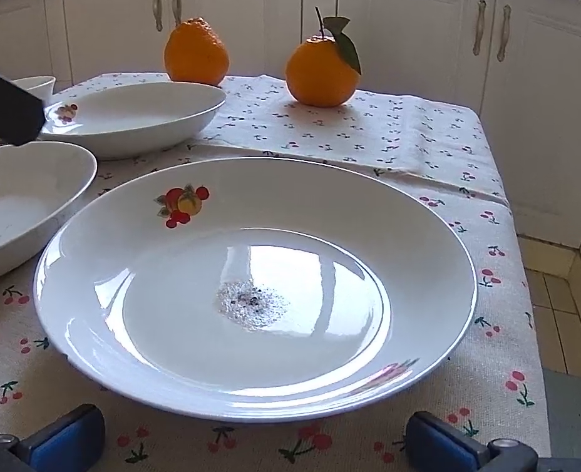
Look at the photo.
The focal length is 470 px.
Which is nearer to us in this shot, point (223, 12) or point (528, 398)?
Point (528, 398).

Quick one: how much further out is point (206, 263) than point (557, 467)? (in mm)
149 millimetres.

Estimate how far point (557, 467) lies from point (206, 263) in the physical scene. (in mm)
181 millimetres.

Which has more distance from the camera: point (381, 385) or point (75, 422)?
Point (381, 385).

